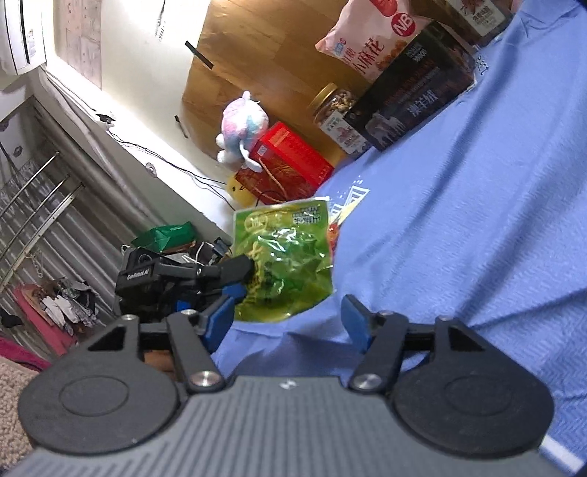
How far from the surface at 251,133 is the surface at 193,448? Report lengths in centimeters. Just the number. 67.5
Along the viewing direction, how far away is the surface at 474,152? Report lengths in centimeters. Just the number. 15.4
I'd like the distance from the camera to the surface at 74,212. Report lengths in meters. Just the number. 1.870
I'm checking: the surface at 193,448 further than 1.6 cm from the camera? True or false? true
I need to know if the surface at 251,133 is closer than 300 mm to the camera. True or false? false
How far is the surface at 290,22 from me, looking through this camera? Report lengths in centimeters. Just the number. 46.6
